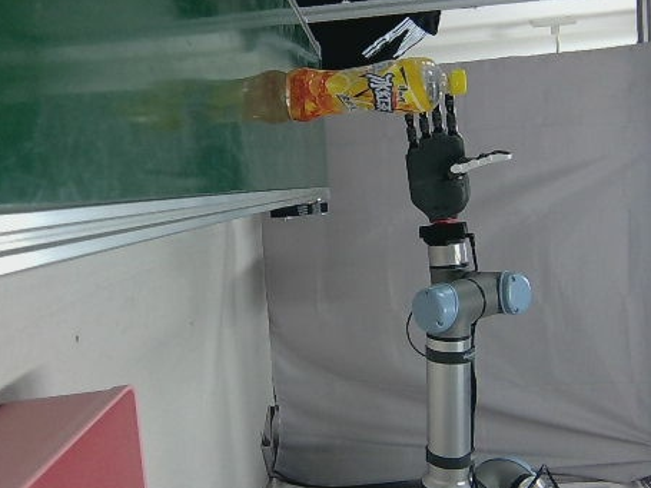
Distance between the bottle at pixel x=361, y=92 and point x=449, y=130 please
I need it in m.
0.397
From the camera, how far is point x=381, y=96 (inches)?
35.7
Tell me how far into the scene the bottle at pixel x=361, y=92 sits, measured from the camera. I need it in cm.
88.7
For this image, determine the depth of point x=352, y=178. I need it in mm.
1564
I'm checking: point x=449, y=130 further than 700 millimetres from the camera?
Yes.
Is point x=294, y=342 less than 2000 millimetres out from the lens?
Yes.
